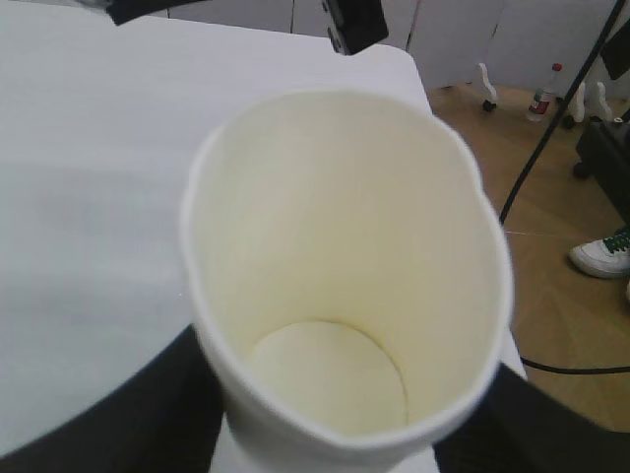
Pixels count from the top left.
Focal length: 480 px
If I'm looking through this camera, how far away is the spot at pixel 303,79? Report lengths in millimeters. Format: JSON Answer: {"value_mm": 432}
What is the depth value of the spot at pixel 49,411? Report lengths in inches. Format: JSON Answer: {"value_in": 7.7}
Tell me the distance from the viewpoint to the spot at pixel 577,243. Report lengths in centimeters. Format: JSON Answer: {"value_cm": 135.2}
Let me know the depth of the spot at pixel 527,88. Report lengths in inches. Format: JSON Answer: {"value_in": 79.3}
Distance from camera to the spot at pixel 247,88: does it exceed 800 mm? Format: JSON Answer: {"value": false}
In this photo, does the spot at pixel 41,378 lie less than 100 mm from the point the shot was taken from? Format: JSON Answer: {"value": false}
